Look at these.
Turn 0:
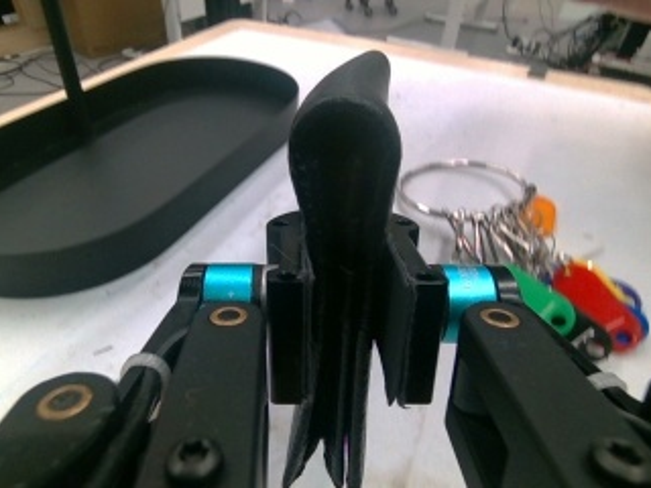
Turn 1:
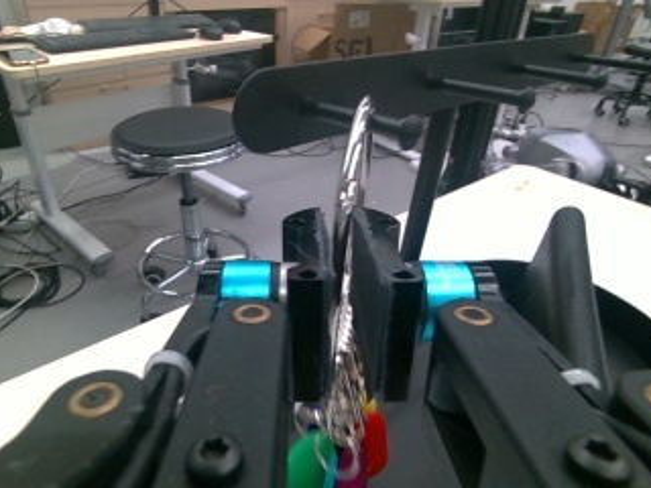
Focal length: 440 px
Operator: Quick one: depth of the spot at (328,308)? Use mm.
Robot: 84 mm
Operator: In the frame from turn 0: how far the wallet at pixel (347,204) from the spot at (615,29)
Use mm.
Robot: 3164 mm
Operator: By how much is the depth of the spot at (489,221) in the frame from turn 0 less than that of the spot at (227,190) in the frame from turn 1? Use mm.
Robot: 1463 mm
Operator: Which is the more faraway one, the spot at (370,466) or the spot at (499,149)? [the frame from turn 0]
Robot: the spot at (499,149)
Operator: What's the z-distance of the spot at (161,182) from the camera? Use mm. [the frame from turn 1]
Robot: 1911 mm
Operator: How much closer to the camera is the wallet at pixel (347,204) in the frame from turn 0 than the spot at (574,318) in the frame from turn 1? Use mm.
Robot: 117 mm
